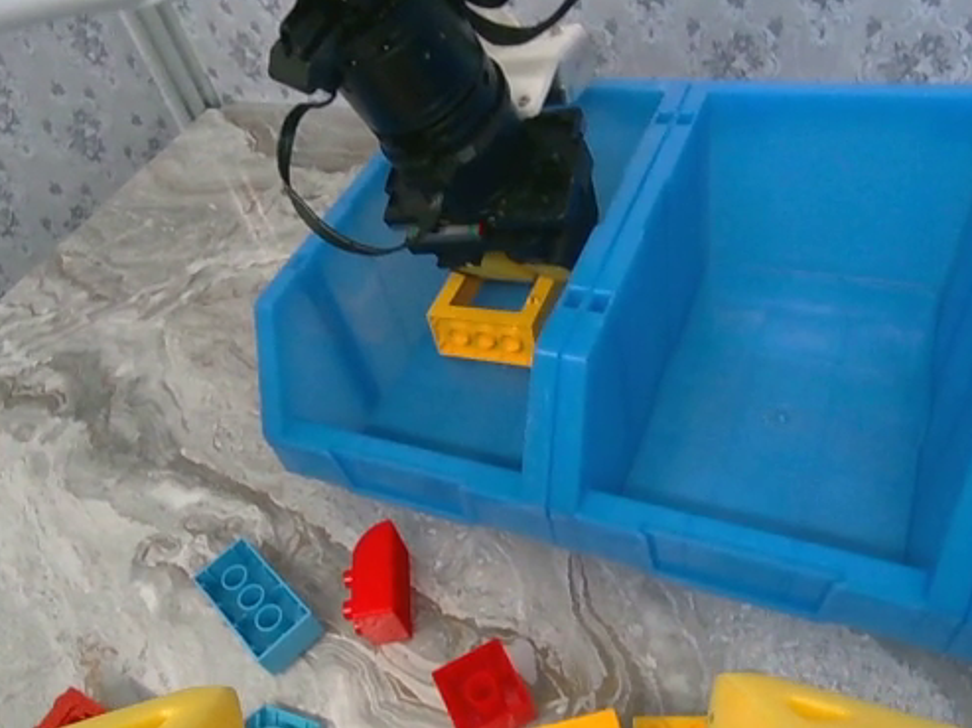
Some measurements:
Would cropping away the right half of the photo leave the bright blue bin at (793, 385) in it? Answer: No.
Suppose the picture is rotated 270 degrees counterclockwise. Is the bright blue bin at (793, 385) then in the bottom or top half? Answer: Bottom.
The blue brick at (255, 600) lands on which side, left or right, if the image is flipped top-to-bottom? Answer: Left.
